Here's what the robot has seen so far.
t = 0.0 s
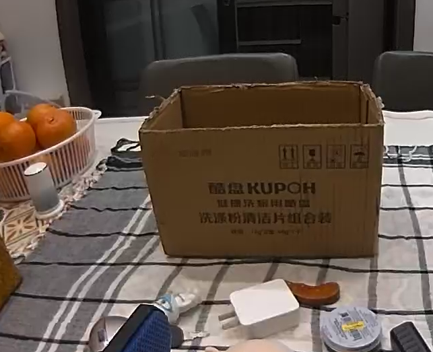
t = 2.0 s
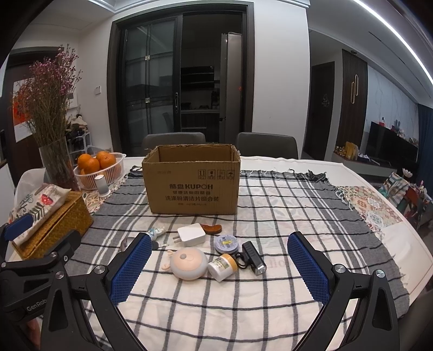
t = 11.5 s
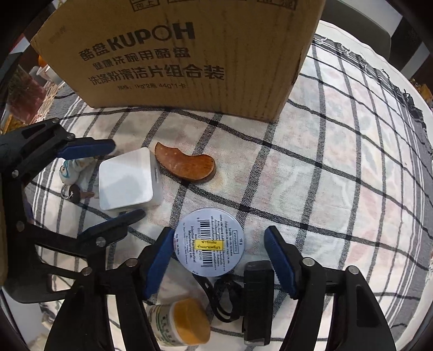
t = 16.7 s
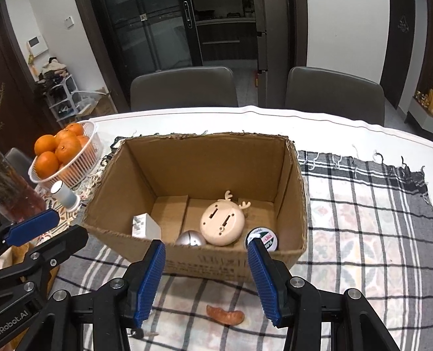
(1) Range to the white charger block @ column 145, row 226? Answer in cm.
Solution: Depth: 27cm.
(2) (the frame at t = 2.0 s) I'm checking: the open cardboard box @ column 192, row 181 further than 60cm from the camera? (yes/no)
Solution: no
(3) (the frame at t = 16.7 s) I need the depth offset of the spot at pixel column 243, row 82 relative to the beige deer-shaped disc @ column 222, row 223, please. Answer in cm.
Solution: by 207cm
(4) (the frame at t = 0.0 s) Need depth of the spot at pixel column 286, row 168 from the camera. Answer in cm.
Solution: 37cm or so.
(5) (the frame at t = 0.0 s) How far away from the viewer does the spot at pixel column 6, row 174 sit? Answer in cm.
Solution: Roughly 61cm from the viewpoint.
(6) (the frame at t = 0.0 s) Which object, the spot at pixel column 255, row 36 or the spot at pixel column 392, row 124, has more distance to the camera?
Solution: Looks like the spot at pixel column 255, row 36.
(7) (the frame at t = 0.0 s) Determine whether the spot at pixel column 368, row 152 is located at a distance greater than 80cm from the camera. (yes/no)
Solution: no
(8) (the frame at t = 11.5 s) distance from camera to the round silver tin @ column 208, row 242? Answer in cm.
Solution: The round silver tin @ column 208, row 242 sits about 11cm away.
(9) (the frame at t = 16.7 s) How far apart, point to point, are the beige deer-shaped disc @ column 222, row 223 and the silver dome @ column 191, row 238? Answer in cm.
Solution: Best guess: 5cm.
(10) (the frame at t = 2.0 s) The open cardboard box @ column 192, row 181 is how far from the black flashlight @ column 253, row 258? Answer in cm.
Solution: They're about 21cm apart.
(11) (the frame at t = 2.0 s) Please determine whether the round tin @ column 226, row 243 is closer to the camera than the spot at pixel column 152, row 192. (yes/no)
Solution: yes
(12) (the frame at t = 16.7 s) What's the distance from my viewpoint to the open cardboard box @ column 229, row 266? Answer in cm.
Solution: It's 19cm away.
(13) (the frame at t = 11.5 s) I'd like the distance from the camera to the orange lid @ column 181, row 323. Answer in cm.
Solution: Roughly 8cm from the viewpoint.
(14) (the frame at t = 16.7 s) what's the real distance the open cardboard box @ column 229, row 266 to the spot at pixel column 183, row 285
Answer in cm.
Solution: Roughly 12cm.
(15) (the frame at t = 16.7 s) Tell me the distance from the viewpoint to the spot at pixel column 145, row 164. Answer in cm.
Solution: Depth: 31cm.
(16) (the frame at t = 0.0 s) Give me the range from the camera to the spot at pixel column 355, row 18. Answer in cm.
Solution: Approximately 164cm.
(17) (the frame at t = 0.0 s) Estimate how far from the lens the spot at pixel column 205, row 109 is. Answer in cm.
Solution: Somewhere near 51cm.
